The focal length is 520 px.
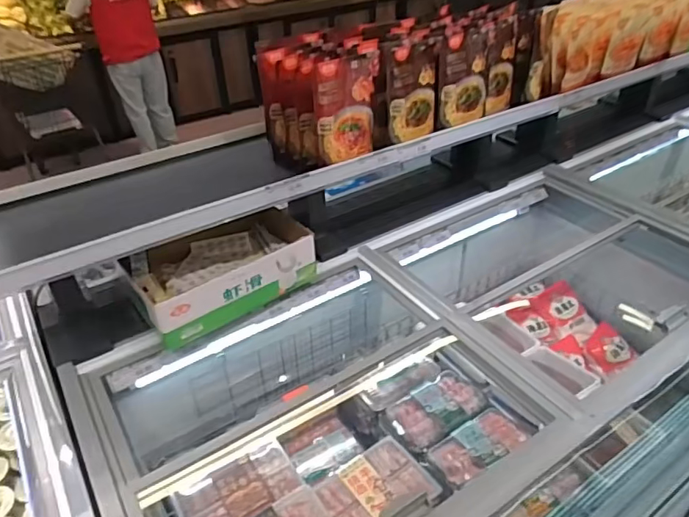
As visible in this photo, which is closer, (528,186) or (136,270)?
(136,270)

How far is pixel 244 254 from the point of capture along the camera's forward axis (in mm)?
1227

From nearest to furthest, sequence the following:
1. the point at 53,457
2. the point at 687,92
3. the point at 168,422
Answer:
the point at 53,457
the point at 168,422
the point at 687,92

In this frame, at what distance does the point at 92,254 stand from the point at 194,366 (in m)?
0.328

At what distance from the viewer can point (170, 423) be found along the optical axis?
1180 millimetres

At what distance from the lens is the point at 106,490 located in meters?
0.822

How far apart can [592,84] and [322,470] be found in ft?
4.277

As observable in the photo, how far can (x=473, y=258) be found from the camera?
62.30 inches

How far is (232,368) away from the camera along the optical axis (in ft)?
4.006

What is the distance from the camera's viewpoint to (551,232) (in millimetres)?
1652

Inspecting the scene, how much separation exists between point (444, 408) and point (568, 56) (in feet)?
3.338

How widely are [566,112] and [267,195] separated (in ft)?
4.735

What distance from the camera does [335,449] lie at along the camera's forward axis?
4.325 feet

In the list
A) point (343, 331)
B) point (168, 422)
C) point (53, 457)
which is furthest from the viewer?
point (343, 331)

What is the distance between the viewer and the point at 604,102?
2009 mm

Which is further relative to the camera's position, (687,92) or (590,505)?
(687,92)

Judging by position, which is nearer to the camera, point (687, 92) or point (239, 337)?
point (239, 337)

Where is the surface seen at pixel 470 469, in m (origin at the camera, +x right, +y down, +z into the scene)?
(0.271, 0.455, 1.128)

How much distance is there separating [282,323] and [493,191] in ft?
2.416

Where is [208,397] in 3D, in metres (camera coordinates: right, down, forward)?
(-0.314, 0.321, 1.209)

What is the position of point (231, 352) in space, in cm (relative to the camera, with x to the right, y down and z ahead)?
(-26.0, 21.6, 120.8)

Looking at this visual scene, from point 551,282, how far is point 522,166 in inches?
15.68

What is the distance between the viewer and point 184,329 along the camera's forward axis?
104.3cm
